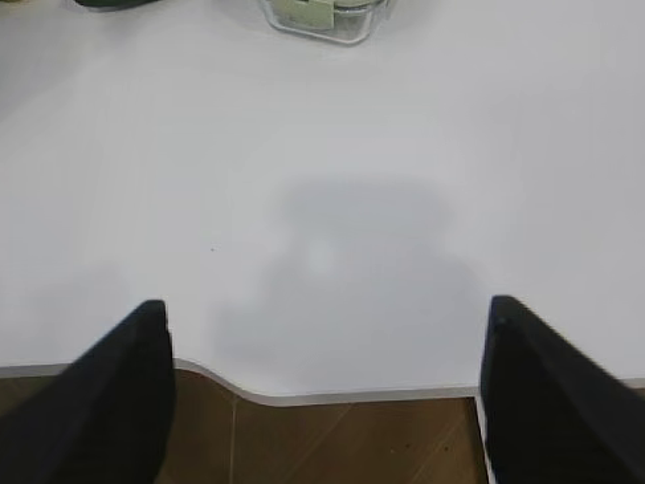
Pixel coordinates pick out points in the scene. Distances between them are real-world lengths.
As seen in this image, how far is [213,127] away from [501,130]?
0.198 meters

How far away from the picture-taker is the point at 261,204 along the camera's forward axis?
16.30 inches

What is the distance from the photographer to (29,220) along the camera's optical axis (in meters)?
0.414

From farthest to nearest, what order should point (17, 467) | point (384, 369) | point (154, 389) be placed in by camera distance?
point (384, 369)
point (154, 389)
point (17, 467)

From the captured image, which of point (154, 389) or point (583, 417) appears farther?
point (154, 389)

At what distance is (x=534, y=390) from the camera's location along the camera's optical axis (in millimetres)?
94

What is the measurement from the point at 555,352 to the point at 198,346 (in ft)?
0.956

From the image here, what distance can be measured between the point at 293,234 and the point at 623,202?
206 mm

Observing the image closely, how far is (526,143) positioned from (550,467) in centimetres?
36.9

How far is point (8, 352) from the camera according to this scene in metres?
0.369

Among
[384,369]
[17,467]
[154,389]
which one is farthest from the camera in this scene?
[384,369]

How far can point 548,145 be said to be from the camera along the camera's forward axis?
0.429 m

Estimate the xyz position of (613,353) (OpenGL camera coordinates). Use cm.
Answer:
(15.7, -6.0, -35.4)

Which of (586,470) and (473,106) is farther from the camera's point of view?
(473,106)

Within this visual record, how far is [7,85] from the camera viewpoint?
0.478m

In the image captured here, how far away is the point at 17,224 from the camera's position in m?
0.413

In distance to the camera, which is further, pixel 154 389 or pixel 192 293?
pixel 192 293

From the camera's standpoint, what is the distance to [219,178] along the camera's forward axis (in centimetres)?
42.6

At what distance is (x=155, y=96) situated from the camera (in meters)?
0.468

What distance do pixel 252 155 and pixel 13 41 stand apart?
0.226 m

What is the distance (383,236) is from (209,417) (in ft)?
2.796

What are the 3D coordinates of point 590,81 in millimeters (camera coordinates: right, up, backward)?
(191, 114, -458)

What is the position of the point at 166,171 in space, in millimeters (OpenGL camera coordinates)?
(-104, 47, -431)
